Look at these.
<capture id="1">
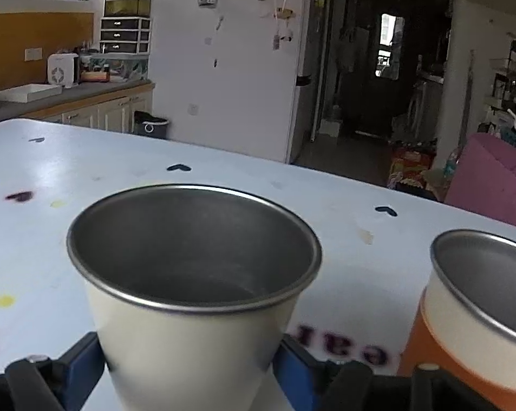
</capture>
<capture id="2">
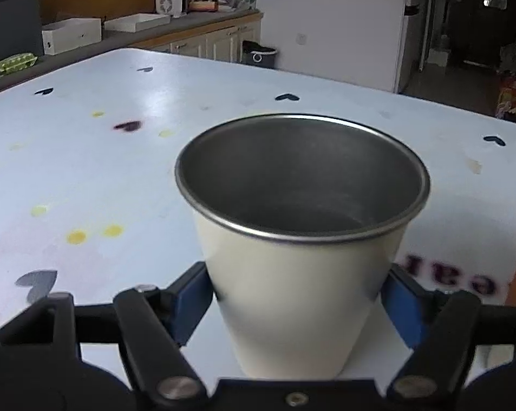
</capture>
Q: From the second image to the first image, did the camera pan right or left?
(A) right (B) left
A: A
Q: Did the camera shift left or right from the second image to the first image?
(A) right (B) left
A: A
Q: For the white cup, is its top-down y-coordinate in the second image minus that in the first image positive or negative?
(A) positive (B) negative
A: B
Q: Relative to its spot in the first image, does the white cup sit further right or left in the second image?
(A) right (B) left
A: A
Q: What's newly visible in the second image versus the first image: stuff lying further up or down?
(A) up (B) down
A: B
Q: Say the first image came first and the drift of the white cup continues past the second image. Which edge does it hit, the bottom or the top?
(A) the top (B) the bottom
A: A
